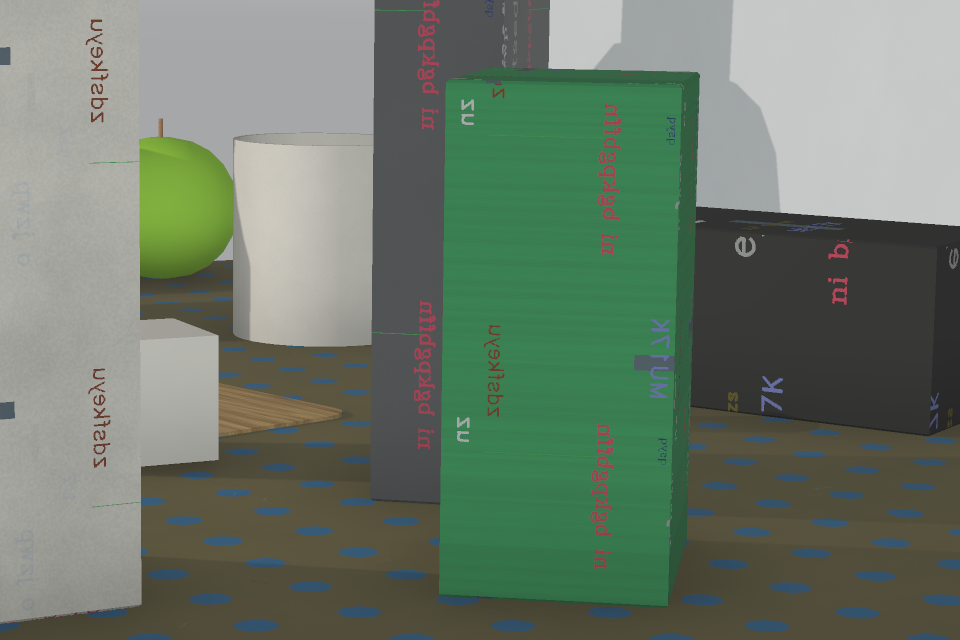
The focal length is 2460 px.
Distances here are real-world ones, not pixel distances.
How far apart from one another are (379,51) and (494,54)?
3.7 cm

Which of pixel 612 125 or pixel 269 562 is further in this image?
pixel 269 562

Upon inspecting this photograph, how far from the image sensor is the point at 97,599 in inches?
25.60

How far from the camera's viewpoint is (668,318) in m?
0.652

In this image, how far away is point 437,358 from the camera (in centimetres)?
77.9

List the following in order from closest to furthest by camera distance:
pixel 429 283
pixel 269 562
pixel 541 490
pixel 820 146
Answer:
pixel 541 490 → pixel 269 562 → pixel 429 283 → pixel 820 146

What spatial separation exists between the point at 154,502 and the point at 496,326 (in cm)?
17.4

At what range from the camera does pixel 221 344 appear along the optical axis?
3.618ft

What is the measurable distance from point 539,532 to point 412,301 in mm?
134

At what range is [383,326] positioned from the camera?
78.1 cm

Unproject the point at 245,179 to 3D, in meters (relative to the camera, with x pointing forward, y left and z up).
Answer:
(1.107, 0.106, 0.063)

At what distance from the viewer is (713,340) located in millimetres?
956

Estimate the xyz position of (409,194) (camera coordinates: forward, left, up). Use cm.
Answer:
(77.3, 2.2, 3.9)

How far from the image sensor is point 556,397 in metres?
0.660

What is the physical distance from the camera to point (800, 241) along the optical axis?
93.1 centimetres

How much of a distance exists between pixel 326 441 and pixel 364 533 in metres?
0.144

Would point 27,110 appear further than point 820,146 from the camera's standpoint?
No
